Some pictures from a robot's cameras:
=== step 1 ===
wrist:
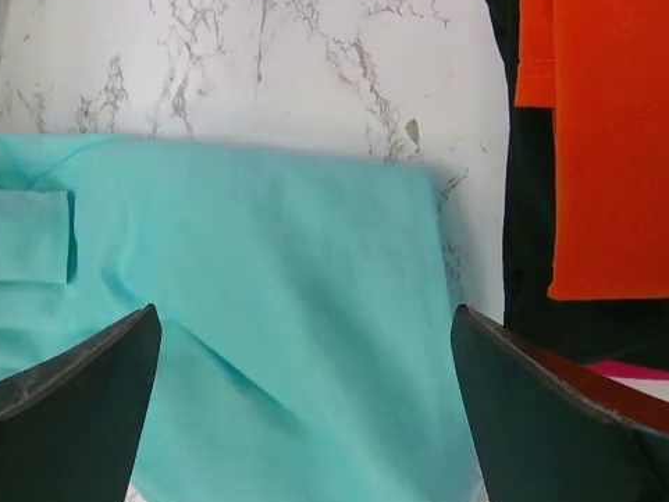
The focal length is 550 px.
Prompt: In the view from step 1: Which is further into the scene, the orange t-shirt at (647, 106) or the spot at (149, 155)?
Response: The spot at (149, 155) is the farther one.

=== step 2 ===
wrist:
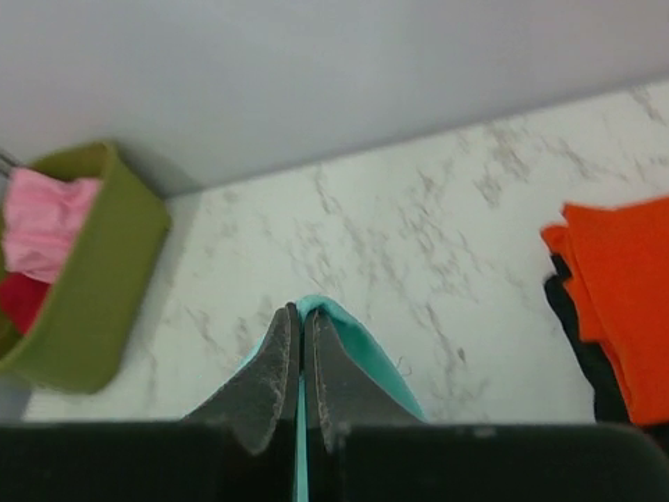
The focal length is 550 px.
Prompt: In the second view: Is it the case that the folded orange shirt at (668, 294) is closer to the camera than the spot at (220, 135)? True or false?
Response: True.

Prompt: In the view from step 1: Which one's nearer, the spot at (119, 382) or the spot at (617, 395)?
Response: Going with the spot at (617, 395).

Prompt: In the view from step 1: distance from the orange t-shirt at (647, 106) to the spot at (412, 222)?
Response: It comes to 12.1 centimeters.

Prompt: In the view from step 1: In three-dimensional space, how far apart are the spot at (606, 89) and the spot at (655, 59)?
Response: About 1.9 centimeters, straight-line.

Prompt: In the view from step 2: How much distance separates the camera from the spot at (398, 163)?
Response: Estimated at 75.5 centimeters.

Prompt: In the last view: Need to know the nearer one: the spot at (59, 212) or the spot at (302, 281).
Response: The spot at (302, 281) sits closer.

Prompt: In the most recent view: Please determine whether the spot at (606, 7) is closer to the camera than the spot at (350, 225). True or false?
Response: True.

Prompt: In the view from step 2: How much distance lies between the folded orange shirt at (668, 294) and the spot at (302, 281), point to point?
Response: Somewhere around 41.6 centimeters.

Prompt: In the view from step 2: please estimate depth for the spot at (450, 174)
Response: I'd say 70.5 centimeters.

